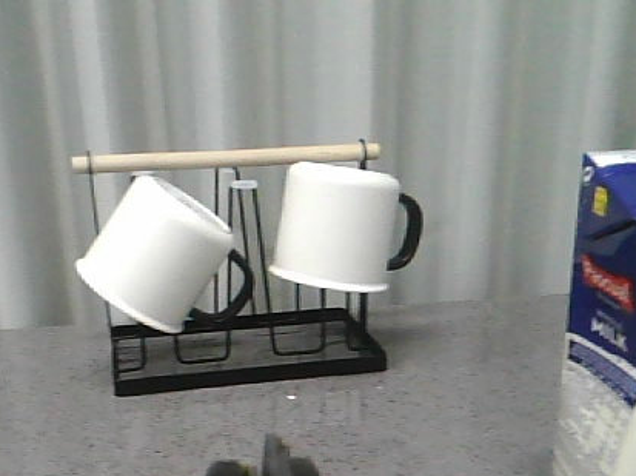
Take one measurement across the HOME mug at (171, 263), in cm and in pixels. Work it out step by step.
True span ≈ 12.4 cm
Edge pixels: (109, 220), (237, 310)
Span in the image = √((237 - 109)² + (310 - 220)²) = 156 px
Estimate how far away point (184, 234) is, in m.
0.535
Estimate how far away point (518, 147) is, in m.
0.769
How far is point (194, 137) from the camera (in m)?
0.717
